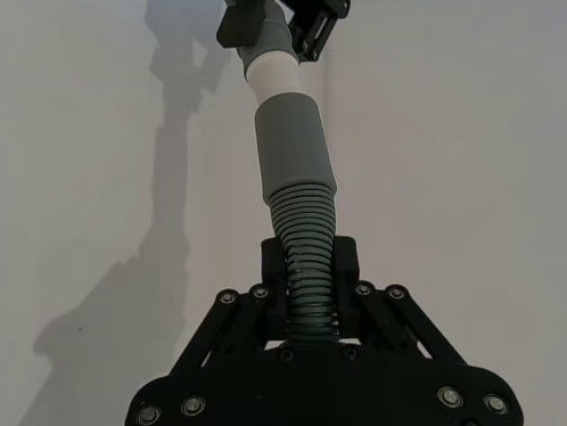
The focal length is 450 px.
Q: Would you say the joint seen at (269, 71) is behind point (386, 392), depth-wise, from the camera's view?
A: Yes.
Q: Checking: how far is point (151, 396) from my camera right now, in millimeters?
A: About 111 mm.
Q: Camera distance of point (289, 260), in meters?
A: Roughly 0.163 m.
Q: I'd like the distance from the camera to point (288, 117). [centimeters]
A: The camera is 18.2 cm from point (288, 117).
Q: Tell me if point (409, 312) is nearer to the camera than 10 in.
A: Yes.
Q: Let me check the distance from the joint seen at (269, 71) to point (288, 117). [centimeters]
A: It's about 2.7 cm.
